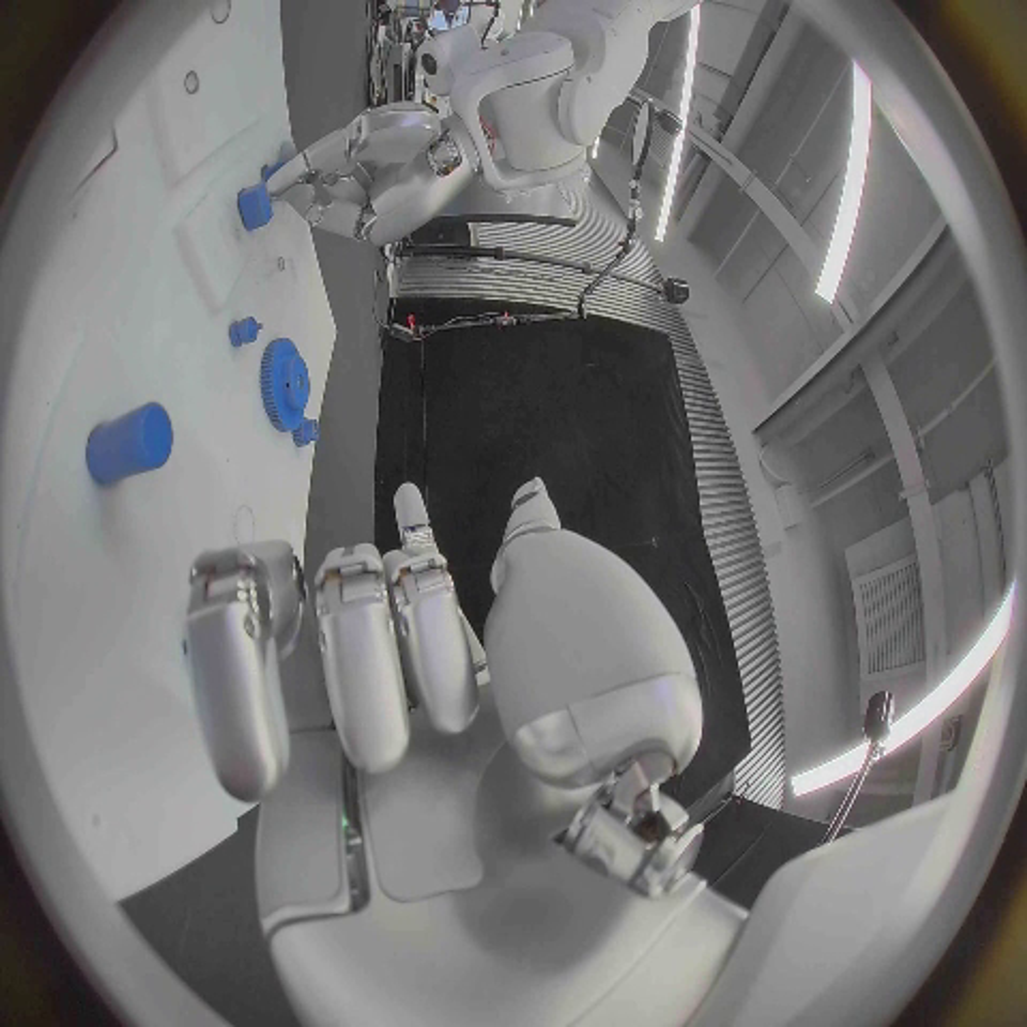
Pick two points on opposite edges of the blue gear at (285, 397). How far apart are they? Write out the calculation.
Physical size ≈ 6.1 cm
Edges: (285, 339), (285, 431)
Apparent size = 431 - 339 = 92 px
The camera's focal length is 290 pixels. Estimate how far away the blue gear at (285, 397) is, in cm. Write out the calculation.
Depth = focal length · physical size / apparent size = 290 · 6.1 / 92 = 19.2 cm
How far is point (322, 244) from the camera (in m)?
0.246
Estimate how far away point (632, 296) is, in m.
1.447
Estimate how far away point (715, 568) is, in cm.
114.9
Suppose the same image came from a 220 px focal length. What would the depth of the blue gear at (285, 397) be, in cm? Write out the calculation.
Depth = focal length · physical size / apparent size = 220 · 6.1 / 92 = 14.6 cm
